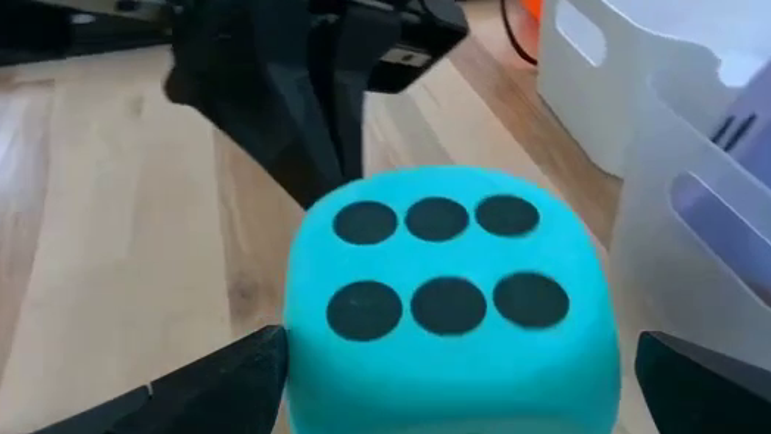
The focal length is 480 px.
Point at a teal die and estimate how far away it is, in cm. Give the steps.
Position in the image: (453, 350)
Endpoints: (291, 345), (616, 333)
Apparent size = √((616 − 291)² + (345 − 333)²) = 325 px
Physical size ≈ 7.2 cm
Depth = focal length × physical size ÷ apparent size = 480 × 7.2 ÷ 325 = 10.6 cm
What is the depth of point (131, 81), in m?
0.344
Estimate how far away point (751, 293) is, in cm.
15.4
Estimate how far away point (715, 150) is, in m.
0.150
